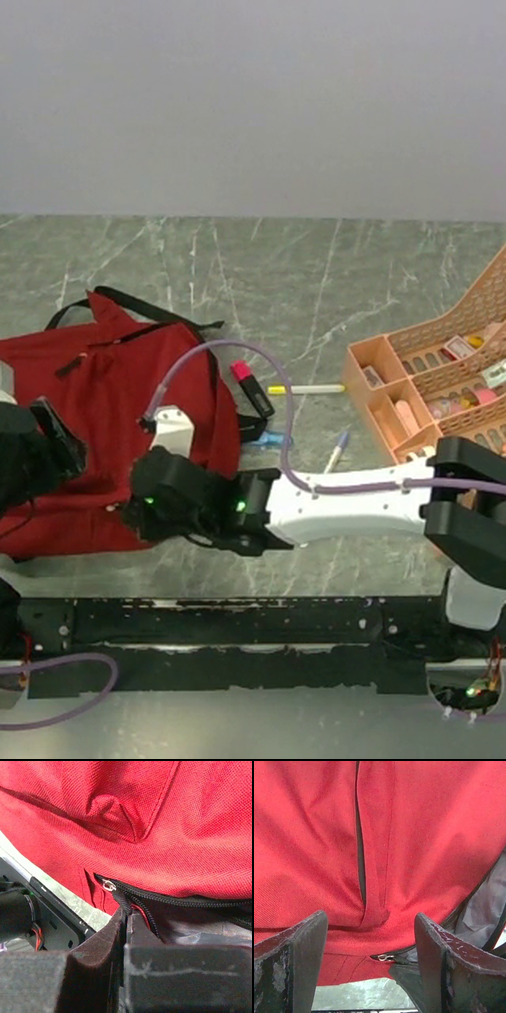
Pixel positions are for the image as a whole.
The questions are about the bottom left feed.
between the point at (51, 808) and the point at (183, 826) which is further from camera
Use a full sentence. Answer: Between the point at (51, 808) and the point at (183, 826), the more distant from the lens is the point at (51, 808).
I'd like the distance from the camera to the point at (50, 810). Round it. Use a full sentence. Answer: From the viewpoint of this photo, the point at (50, 810) is 7 inches away.
For this image, determine the depth of the metal slider at pixel (109, 886). Round it. Use a full sentence. Answer: The distance from the camera to the metal slider at pixel (109, 886) is 8 inches.
From where the camera stands, is the point at (122, 929) or the point at (105, 845) closer? Use a full sentence. Answer: Weighing the point at (122, 929) against the point at (105, 845) for camera distance, the nearer is the point at (122, 929).
Distance of the point at (240, 791) from camera < 2 inches? Write 1 for yes and 0 for no. Answer: 0
what is distance of the point at (235, 810) to the camera
Round it. Use a full sentence. Answer: As far as I can tell, the point at (235, 810) is 5 inches from the camera.
